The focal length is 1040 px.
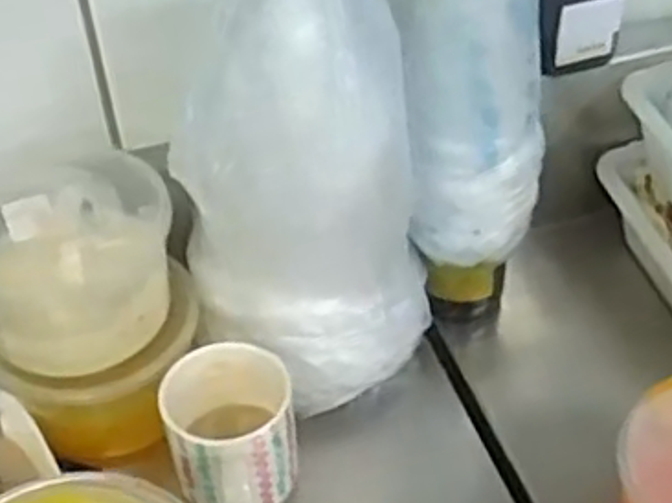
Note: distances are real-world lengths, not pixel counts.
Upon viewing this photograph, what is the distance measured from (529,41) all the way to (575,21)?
0.390 ft

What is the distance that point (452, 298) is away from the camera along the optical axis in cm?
78.3

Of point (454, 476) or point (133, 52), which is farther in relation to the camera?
point (454, 476)

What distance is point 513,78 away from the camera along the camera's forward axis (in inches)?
26.17

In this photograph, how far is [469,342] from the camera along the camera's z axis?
847 millimetres

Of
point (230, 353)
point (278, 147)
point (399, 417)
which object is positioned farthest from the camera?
point (399, 417)

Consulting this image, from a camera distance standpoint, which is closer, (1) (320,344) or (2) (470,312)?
(1) (320,344)

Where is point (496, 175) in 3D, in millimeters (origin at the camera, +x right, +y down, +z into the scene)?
(106, -50, 701)

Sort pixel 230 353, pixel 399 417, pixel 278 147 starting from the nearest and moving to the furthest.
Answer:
1. pixel 278 147
2. pixel 230 353
3. pixel 399 417

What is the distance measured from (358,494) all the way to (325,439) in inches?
2.25

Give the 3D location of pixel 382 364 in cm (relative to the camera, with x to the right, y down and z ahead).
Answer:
(3.2, 7.8, 71.6)

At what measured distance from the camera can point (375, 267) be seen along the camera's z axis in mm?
672

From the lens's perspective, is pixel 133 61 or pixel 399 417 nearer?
pixel 133 61

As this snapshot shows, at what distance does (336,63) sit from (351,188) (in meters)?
0.078

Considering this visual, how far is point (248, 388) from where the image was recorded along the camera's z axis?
0.674m

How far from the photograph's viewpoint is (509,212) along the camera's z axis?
723 millimetres

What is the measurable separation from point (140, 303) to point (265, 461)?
128 mm

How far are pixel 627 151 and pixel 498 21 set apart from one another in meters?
0.237

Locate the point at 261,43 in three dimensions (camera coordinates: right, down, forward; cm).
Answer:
(-4.0, -11.1, 57.1)

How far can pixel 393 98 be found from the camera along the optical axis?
0.627m

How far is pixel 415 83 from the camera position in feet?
2.195

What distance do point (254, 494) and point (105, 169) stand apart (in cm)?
23.5

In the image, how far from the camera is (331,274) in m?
0.650
